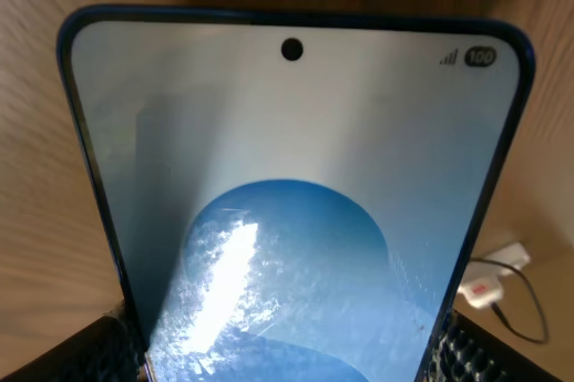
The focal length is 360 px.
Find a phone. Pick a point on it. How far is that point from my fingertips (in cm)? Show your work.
Where the fingertips would meet: at (285, 327), depth ≈ 9.5 cm
Phone: at (297, 134), depth ≈ 6.7 cm
Forward = object depth - fingertip depth = 6.7 - 9.5 = -2.8 cm
Right of the fingertips ≈ 0.3 cm
Down from the fingertips ≈ -4.6 cm
Straight-line distance = √(forward² + right² + down²) = √((-2.8)² + 0.3² + (-4.6)²) = 5.4 cm
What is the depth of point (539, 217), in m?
0.441
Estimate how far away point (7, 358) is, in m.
0.242
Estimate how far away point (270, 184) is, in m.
0.072
